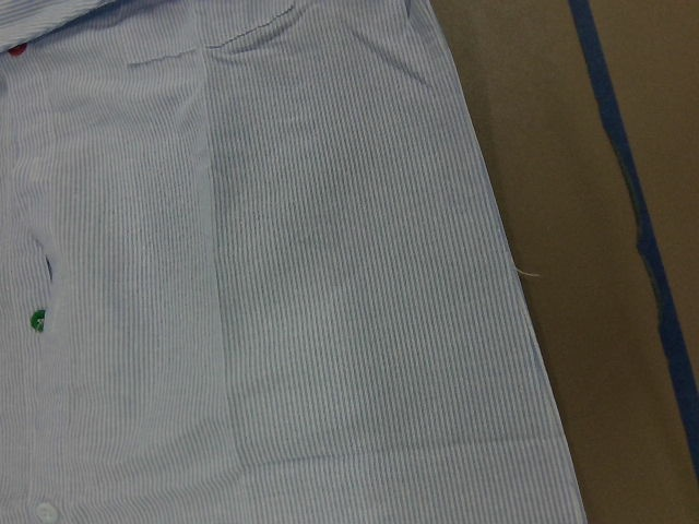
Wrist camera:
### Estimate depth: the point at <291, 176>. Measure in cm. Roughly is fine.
about 28cm

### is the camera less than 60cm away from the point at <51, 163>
yep

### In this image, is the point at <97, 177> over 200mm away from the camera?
yep

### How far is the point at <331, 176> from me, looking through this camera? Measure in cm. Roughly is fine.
about 28cm

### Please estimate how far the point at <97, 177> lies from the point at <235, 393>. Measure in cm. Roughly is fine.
about 16cm

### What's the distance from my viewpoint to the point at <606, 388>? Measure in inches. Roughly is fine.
about 10in

